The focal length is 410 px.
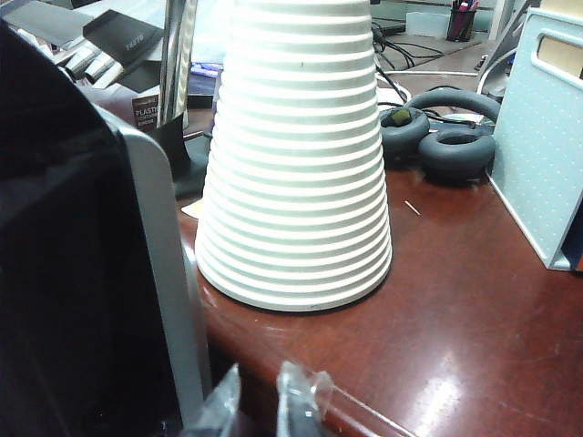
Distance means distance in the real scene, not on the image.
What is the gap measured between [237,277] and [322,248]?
64 mm

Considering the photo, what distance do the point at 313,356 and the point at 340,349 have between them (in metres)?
0.018

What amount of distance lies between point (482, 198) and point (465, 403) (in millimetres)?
268

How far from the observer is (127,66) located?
329 mm

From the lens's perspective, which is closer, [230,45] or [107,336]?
[107,336]

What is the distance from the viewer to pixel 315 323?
0.283m

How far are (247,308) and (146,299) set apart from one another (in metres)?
0.119

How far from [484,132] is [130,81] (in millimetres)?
411

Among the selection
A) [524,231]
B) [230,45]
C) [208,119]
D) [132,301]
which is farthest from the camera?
[208,119]

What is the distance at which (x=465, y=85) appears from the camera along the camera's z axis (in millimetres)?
997

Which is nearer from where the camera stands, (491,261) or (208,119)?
(491,261)

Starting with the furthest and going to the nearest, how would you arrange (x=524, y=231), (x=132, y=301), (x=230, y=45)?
1. (x=524, y=231)
2. (x=230, y=45)
3. (x=132, y=301)

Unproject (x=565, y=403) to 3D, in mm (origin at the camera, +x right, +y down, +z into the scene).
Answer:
(150, 104, 233)

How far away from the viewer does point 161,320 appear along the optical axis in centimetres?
19.0

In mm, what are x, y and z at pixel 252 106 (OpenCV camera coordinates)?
(-28, -70, 253)

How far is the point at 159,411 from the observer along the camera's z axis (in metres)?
0.210

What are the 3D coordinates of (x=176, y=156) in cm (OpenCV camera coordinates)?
(-13.3, -6.9, 44.7)

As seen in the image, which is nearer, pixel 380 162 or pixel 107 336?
pixel 107 336

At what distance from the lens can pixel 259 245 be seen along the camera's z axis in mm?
274

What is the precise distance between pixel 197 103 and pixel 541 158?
53.6 centimetres

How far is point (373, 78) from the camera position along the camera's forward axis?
0.897 ft

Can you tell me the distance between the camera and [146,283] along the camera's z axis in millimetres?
179

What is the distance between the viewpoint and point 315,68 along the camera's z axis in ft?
0.790
